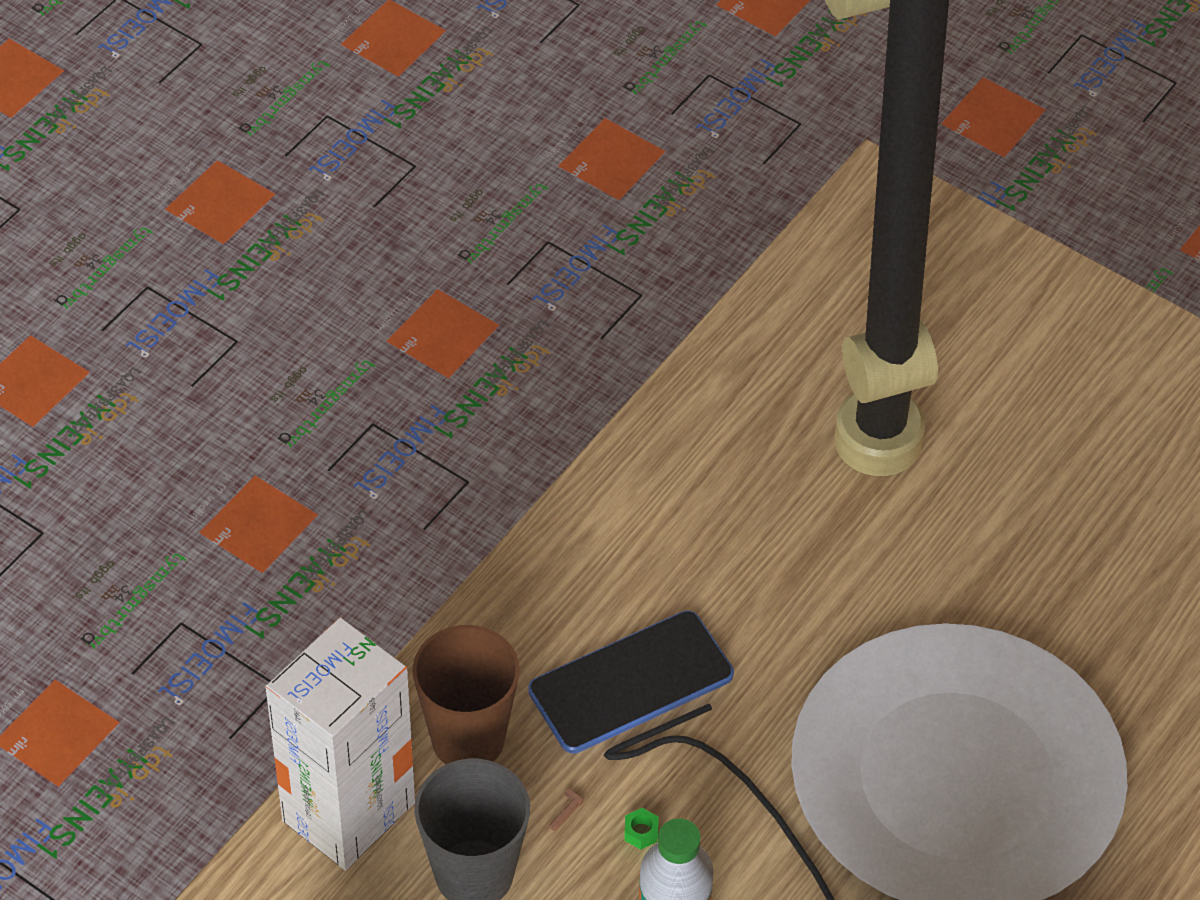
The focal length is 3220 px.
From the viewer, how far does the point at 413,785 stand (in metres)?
2.475

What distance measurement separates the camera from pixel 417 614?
3431 mm

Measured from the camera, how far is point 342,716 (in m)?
2.312

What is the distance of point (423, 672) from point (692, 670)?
0.749 feet

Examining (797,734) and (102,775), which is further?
(102,775)

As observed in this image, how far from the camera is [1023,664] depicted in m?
2.565

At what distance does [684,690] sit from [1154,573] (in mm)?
406

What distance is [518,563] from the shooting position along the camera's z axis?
103.64 inches

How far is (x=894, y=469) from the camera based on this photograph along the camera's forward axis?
8.796ft

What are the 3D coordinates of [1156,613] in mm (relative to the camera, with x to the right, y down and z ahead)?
(452, 133, 2614)

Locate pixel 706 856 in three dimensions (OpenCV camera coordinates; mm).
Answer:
(77, 294, 2333)

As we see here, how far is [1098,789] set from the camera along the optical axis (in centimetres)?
249.9

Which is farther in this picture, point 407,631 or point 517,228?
point 517,228

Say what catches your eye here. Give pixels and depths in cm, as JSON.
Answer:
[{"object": "cup", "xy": [466, 691], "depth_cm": 252.8}]

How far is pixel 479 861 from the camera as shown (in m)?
2.361

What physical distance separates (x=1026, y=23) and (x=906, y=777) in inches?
65.60

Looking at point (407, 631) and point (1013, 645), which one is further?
point (407, 631)

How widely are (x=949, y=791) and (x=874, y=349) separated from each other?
1.179 feet
